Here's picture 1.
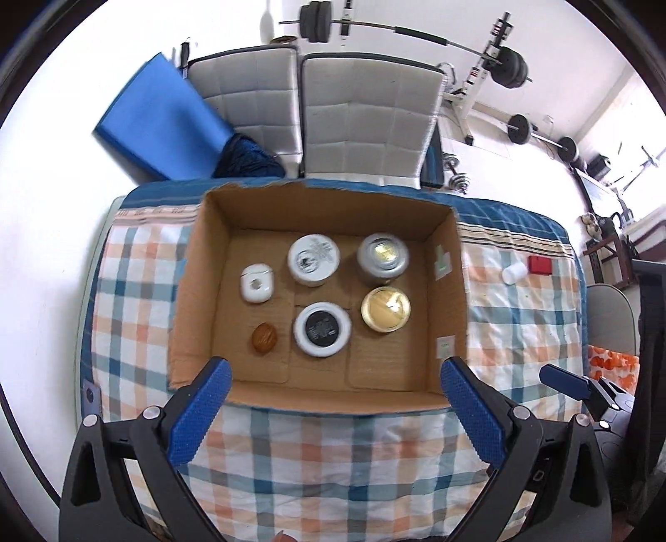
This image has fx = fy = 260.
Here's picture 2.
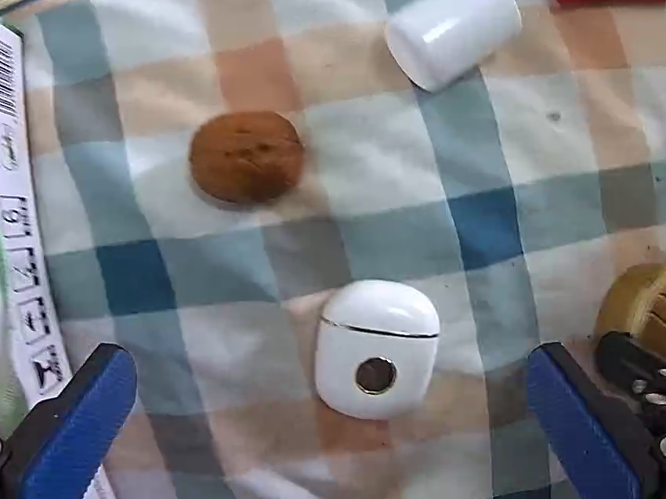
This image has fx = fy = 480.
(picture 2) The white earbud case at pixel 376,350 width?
To fit around the white earbud case at pixel 376,350, the fingers should spread 4.6 centimeters.

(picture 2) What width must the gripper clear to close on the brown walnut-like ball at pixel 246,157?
In reality, the brown walnut-like ball at pixel 246,157 is 4.2 centimeters wide.

